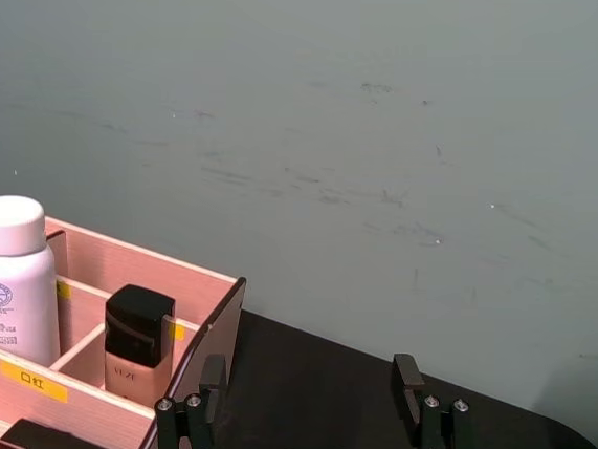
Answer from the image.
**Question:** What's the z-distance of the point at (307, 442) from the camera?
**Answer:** 35.7cm.

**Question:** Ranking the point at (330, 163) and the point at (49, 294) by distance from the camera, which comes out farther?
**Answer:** My answer is the point at (330, 163).

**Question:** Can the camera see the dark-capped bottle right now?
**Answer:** Yes.

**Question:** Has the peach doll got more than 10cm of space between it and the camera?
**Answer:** This image doesn't seem to have a peach doll in it.

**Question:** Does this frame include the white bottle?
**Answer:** Yes.

